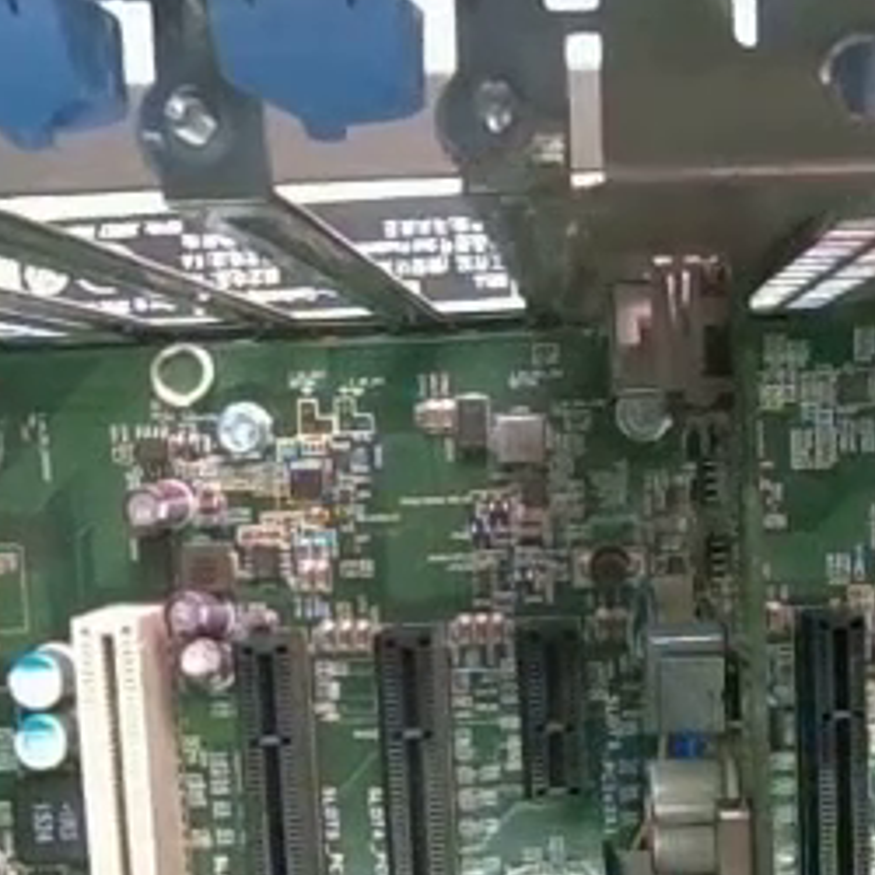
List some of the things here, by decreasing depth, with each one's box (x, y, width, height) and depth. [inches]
1. cylindrical capacitor: [122, 480, 78, 56]; 7.9 in
2. cylindrical capacitor: [14, 710, 60, 64]; 7.8 in
3. cylindrical capacitor: [7, 640, 67, 70]; 7.8 in

